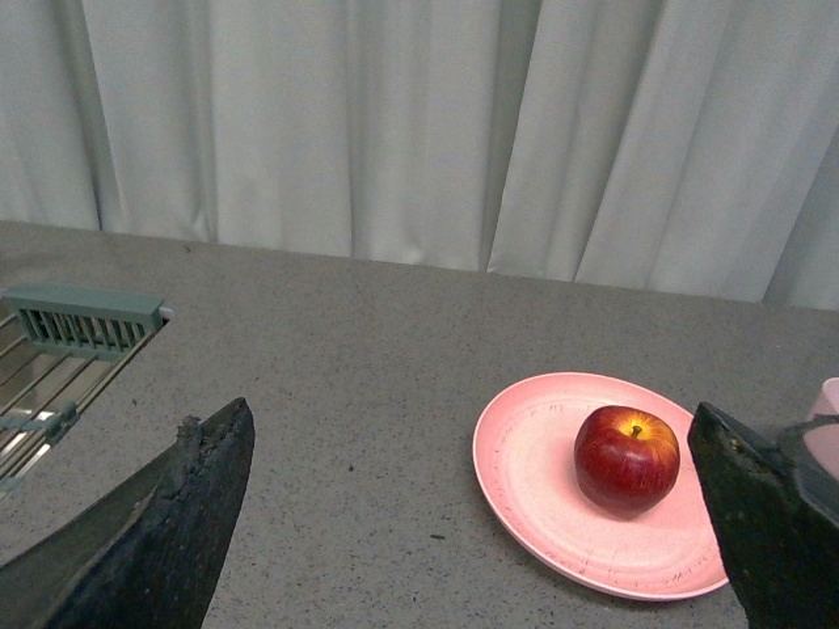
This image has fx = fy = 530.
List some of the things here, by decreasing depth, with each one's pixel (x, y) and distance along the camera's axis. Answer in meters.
1. green dish rack: [60, 345]; 0.641 m
2. white curtain: [673, 146]; 0.631 m
3. pink cup: [822, 442]; 0.482 m
4. pink plate: [522, 440]; 0.476 m
5. red apple: [627, 460]; 0.380 m

